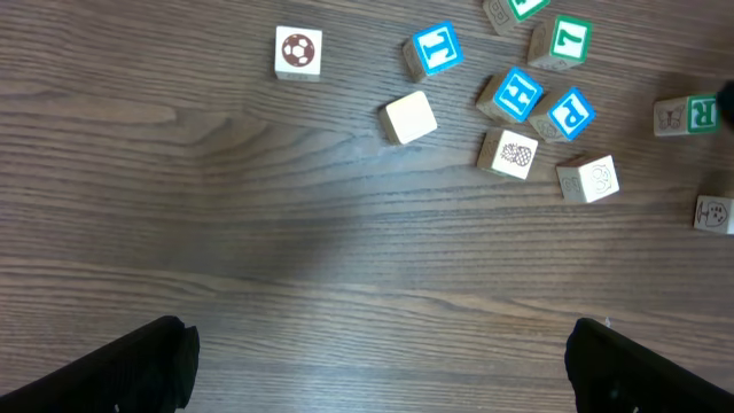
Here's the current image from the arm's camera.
From the camera's view, relative to the soccer-ball block seen at (297, 52), the plain block seen at (410, 117) is on the right.
Horizontal move in the image needed to bring the soccer-ball block seen at (297, 52) to the blue-faced blocks: right.
The vertical direction in the picture that takes the plain block seen at (410, 117) to the soccer-ball block seen at (297, 52) is up.
